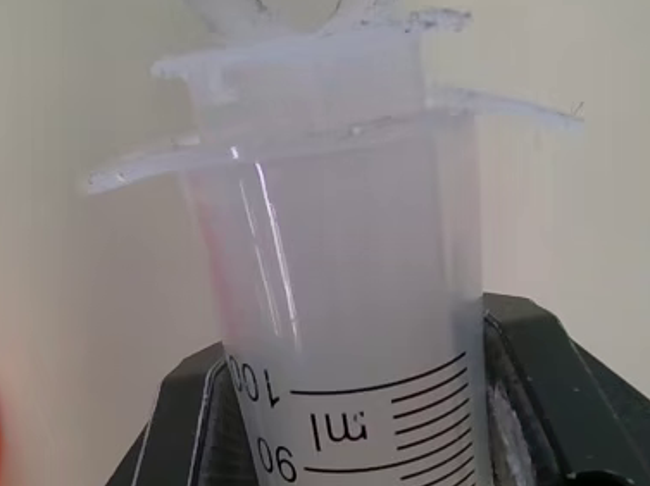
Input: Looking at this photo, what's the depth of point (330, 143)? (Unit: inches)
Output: It's about 2.7 in away.
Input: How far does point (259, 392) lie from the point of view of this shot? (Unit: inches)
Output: About 3.0 in.
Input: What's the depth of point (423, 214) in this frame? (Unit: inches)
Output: It's roughly 2.8 in from the lens.
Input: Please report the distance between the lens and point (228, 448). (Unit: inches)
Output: Approximately 2.9 in.
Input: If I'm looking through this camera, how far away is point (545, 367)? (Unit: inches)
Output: It's roughly 2.8 in from the lens.
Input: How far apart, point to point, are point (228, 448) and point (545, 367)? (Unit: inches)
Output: Roughly 1.4 in.
